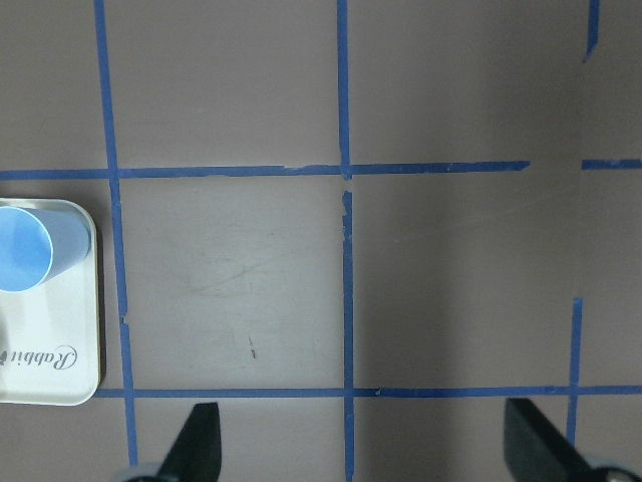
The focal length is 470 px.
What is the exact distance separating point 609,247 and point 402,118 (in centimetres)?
25.2

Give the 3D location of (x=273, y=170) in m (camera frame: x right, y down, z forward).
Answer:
(-0.052, -0.075, 0.478)

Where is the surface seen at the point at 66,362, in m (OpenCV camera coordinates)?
(-0.281, 0.130, 0.507)

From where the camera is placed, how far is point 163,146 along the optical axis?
0.478 m

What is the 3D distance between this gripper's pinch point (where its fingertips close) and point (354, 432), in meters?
0.384

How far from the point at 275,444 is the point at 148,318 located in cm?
19.6

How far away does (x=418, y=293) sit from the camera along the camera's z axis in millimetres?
491

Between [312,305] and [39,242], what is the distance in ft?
0.961

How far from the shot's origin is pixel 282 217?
0.484m

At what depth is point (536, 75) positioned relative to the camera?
1.508ft

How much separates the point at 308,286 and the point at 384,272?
8.2cm

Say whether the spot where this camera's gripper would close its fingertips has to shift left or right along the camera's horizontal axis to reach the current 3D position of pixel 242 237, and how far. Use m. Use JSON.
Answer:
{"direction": "left", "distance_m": 0.098}

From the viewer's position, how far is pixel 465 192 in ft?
1.562

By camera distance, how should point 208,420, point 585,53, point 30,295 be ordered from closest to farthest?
1. point 208,420
2. point 585,53
3. point 30,295

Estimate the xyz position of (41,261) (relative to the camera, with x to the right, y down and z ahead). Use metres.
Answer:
(-0.291, 0.019, 0.479)

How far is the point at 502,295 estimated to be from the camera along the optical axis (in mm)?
489

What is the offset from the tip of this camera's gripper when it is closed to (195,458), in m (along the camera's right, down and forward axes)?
(-0.045, -0.003, -0.042)

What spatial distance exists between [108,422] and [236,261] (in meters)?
0.234

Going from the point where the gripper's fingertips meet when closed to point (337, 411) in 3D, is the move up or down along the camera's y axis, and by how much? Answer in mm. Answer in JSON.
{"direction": "down", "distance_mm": 127}

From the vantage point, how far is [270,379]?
0.507 metres

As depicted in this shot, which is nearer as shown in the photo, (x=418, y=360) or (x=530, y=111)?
(x=530, y=111)

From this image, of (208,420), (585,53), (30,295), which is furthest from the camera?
(30,295)

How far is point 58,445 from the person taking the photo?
0.524 meters

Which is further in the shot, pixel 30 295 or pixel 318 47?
pixel 30 295

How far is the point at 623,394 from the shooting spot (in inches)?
19.68

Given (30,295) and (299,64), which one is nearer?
(299,64)

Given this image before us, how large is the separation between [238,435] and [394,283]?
0.242m
